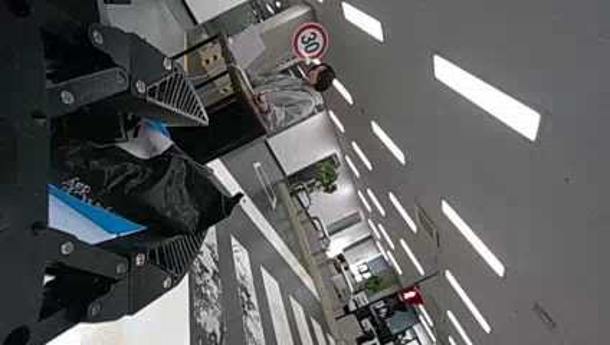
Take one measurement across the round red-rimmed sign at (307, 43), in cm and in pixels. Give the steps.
Real size ≈ 48.7 cm
Opposite edges: (292, 43), (327, 43)
Size in pixels = 327 - 292 = 35 px
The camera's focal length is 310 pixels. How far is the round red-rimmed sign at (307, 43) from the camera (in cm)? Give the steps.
Depth = focal length · real size / size in pixels = 310 · 48.7 / 35 = 431.3 cm
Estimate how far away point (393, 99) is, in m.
4.891
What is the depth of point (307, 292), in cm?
583.1
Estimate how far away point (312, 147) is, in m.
9.213
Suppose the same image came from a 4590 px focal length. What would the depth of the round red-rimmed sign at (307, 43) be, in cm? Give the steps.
Depth = focal length · real size / size in pixels = 4590 · 48.7 / 35 = 6386.7 cm
